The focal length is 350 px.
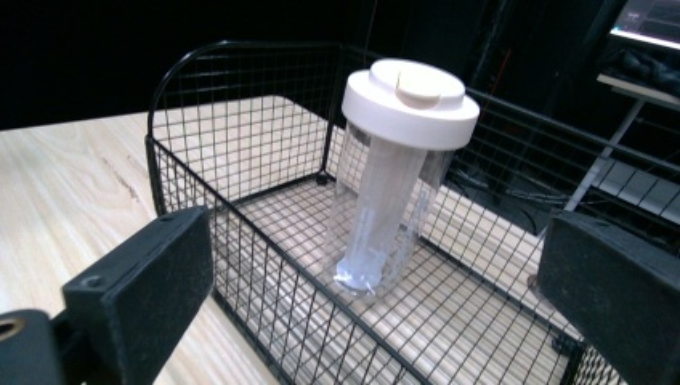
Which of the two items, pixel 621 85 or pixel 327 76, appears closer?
pixel 621 85

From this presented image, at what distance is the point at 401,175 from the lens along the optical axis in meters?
0.214

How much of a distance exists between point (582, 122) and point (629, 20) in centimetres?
41.0

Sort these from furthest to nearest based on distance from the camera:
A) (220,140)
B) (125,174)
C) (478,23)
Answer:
1. (478,23)
2. (220,140)
3. (125,174)

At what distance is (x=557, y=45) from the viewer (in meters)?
1.315

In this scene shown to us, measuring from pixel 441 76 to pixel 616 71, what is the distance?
130.3 centimetres

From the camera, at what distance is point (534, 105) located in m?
1.434

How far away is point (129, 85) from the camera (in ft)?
3.373

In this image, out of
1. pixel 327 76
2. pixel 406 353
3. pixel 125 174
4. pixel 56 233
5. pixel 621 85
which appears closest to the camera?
pixel 406 353

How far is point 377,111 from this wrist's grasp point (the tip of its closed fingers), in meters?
0.097

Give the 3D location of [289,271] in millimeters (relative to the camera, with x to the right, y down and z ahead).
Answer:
(-43, 68, 304)

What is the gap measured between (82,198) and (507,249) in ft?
1.478

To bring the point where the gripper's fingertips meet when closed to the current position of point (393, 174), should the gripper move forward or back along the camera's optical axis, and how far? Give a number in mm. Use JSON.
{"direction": "forward", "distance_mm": 101}

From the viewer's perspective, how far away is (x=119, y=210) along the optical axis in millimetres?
333

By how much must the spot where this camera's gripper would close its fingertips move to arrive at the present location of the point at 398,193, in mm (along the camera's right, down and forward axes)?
(29, -8, 109)

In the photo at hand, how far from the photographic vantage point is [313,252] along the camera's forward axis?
32.9cm

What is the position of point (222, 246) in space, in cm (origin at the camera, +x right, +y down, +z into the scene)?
(-10.7, 4.8, 31.8)

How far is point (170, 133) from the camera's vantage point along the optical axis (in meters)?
0.478

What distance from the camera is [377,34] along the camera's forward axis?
1.509m

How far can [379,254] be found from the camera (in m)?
0.250

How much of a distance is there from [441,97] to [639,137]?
179.3cm

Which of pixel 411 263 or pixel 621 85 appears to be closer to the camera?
pixel 411 263

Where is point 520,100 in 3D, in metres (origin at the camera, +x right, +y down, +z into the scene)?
(0.778, -0.400, 1.481)

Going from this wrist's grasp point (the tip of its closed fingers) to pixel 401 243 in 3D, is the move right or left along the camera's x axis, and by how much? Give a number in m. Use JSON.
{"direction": "right", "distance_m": 0.036}

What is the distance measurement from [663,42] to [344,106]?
5.622 feet

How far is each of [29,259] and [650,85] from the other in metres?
1.529
